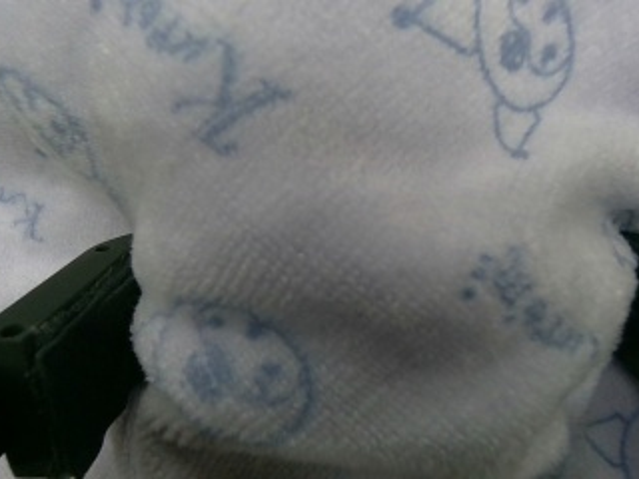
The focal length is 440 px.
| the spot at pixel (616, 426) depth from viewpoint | 3 in |
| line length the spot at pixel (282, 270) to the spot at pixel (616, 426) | 3 in |
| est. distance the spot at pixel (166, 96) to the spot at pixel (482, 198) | 2 in |
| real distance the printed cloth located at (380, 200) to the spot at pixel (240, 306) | 1 in |
